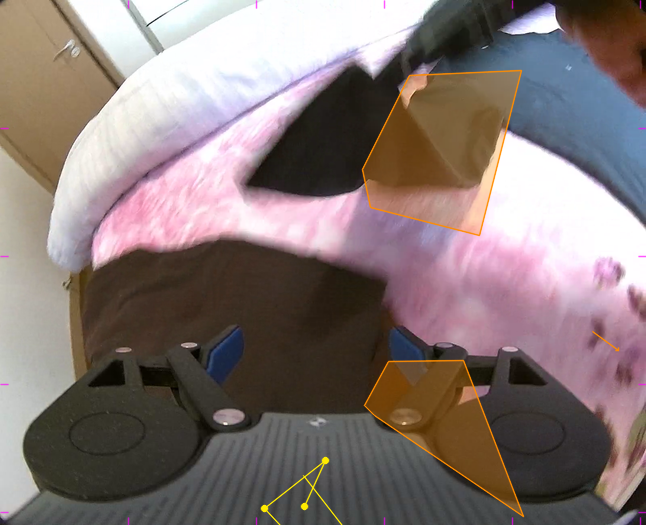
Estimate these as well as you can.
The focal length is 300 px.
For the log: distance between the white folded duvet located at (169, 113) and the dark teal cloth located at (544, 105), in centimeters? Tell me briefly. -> Looks like 66.2 cm.
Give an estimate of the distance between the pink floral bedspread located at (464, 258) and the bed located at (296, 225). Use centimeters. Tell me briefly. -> Close to 19.6 cm.
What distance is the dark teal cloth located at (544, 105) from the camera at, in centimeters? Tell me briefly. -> 33.6 cm or so.
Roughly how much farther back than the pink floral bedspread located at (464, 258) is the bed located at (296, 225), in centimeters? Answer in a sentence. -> Depth difference is 8.9 cm.
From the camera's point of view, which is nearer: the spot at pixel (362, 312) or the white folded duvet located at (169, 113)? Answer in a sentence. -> The spot at pixel (362, 312) is in front.
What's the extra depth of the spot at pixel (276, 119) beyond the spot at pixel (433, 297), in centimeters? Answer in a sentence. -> I'd say 24.0 cm.
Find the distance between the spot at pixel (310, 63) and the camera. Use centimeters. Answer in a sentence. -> Its depth is about 53.2 cm.
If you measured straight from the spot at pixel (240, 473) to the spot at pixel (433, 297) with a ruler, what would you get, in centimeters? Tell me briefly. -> roughly 25.4 cm
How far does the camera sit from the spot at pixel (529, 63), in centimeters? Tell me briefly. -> 39.7 cm from the camera.
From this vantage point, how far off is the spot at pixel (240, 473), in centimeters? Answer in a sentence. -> I'd estimate 4.5 cm.
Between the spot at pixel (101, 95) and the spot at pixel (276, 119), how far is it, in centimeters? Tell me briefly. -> Straight line: 164.6 cm.
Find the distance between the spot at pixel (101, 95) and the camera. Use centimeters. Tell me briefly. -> Around 128.6 cm.
